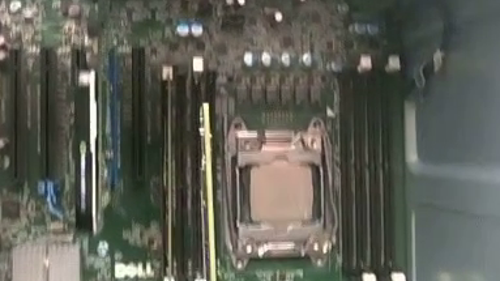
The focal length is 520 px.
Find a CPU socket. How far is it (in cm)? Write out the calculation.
Pixel: (274, 175)
Opposite edges: (275, 130), (279, 257)
Size in the image = √((279 - 275)² + (257 - 130)²) = 127 px
Actual size ≈ 8.7 cm
Depth = focal length × actual size / size in the image = 520 × 8.7 / 127 = 35.6 cm
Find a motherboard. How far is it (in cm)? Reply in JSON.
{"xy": [149, 167], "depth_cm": 35.4}
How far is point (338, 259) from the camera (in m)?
0.360
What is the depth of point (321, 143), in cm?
36.0
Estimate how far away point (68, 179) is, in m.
0.348
